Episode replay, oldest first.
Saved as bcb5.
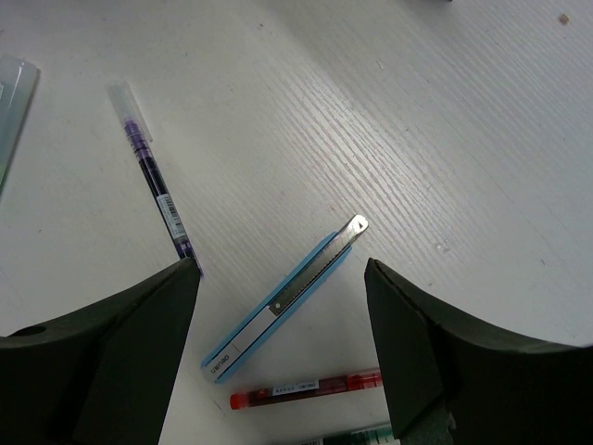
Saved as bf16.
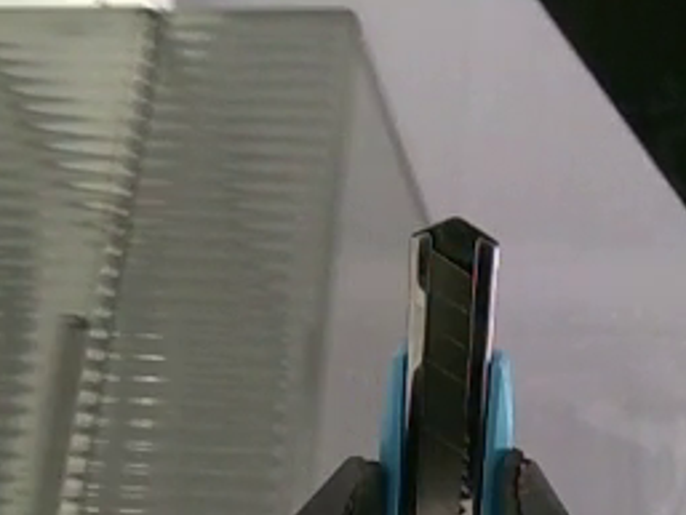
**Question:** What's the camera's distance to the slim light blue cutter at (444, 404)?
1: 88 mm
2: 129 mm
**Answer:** 2

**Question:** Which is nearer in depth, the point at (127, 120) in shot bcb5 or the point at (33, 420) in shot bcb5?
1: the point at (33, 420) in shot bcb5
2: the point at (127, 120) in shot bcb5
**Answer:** 1

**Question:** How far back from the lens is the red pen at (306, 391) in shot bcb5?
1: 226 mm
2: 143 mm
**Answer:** 1

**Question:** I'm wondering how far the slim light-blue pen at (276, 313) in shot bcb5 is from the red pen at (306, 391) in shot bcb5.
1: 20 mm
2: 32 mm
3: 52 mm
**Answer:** 3

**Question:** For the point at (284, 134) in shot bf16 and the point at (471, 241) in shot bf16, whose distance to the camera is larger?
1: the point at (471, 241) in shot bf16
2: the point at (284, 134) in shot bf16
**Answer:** 2

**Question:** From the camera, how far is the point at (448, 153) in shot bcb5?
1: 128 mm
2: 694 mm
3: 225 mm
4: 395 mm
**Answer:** 3

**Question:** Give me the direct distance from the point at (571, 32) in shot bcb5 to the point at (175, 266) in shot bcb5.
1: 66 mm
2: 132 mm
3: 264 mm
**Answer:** 3

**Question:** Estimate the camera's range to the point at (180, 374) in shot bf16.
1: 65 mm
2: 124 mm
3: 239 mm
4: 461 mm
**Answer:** 3

